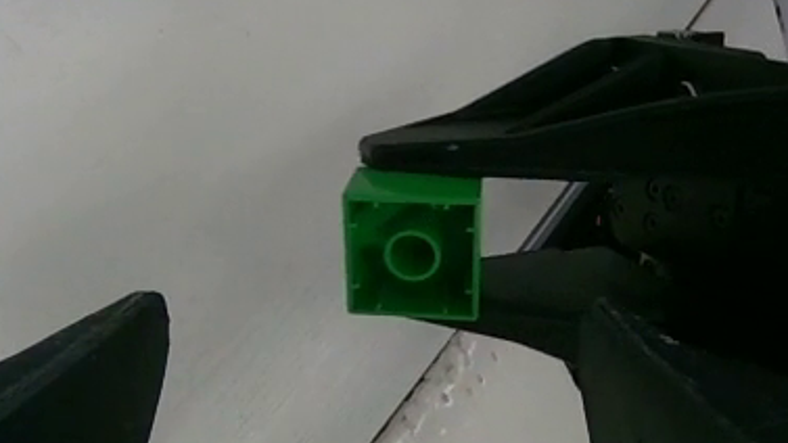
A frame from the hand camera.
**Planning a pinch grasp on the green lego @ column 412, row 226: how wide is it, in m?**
0.030 metres

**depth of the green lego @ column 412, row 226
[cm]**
18.4 centimetres

